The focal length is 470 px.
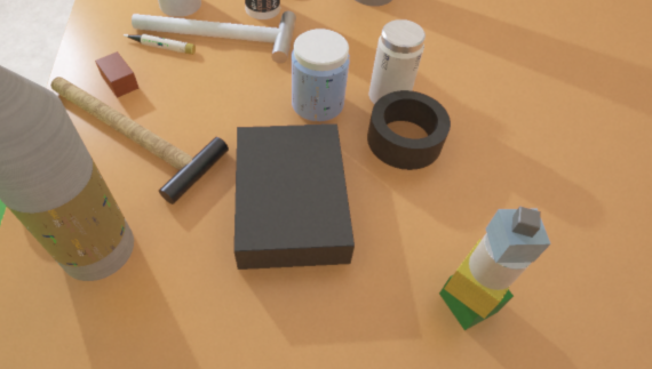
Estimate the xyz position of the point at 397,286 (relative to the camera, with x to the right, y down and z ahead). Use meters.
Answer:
(0.085, 0.121, 0.575)

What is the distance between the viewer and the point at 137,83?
2.389ft

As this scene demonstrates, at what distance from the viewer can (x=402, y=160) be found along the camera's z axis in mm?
660

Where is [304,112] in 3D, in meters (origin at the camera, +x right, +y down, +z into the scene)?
(-0.032, -0.108, 0.702)

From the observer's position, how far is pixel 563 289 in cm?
58.7

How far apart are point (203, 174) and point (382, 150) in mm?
249

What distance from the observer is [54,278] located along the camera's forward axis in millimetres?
552

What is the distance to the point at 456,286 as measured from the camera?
1.651 feet

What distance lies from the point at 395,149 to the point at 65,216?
405 mm

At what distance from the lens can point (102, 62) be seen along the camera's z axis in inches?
28.24

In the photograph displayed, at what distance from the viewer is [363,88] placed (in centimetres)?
76.5

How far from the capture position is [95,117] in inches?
26.98

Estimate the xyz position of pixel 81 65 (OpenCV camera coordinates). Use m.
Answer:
(-0.403, -0.196, 0.759)

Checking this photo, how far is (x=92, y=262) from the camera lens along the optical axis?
1.708 ft

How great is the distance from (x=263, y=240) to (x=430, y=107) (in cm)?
31.4
